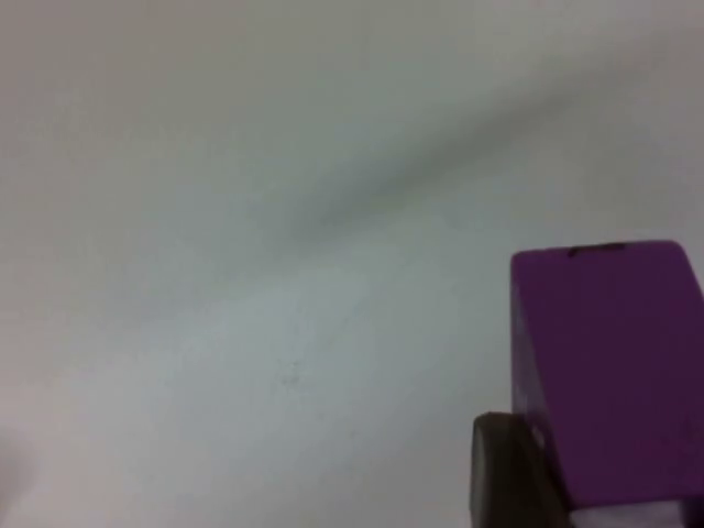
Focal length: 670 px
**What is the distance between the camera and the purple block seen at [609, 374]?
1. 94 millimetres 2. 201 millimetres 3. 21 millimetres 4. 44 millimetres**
1

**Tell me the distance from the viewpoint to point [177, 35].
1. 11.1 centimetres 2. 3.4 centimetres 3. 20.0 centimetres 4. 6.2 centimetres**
3

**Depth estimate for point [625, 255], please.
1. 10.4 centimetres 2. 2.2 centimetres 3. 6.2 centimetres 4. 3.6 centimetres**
1

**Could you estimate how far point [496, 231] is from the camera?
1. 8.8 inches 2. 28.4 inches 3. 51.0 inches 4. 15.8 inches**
1

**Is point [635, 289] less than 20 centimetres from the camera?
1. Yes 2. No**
1

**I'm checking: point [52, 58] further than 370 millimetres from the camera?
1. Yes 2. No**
2

